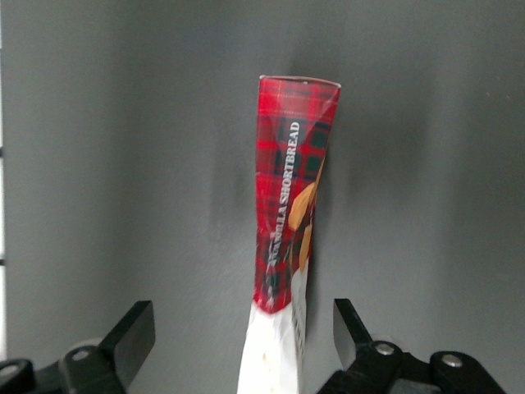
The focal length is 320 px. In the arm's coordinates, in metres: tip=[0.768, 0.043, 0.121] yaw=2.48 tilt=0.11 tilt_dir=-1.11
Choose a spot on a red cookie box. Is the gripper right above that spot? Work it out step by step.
Red cookie box: pixel (287, 222)
Spot straight below the gripper: (248, 284)
Offset right in the image ≈ 0.024 m
Offset up in the image ≈ 0.039 m
Image right, in the arm's axes = (cos(yaw), sin(yaw)) = (cos(2.48), sin(2.48)) = (-0.789, 0.614)
Image up, in the arm's axes = (-sin(yaw), cos(yaw)) = (-0.614, -0.789)
Move = offset right * image right + offset up * image up = 0.024 * (-0.789, 0.614) + 0.039 * (-0.614, -0.789) = (-0.043, -0.016) m
New position = tip + move = (0.768, 0.043) + (-0.043, -0.016) = (0.725, 0.027) m
Distance to move = sqrt((-0.043)^2 + (-0.016)^2) = 0.046 m
Lined up (within 0.02 m)? 0.046 >= 0.02, so no
